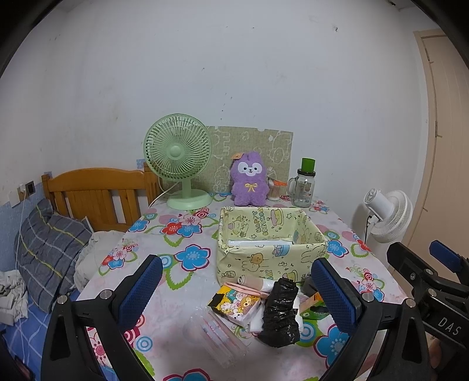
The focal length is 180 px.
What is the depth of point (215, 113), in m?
0.67
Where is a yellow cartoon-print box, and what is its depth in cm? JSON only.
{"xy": [273, 258], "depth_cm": 28.9}
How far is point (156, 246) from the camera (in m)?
0.41
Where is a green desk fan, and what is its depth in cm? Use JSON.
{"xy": [179, 164], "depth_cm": 52.1}
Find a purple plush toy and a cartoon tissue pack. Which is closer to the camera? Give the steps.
Purple plush toy: at (249, 182), depth ≈ 65.8 cm
Cartoon tissue pack: at (234, 303), depth ≈ 25.0 cm
Depths: 25.0 < 65.8
Closer to the camera: cartoon tissue pack
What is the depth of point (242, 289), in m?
0.27
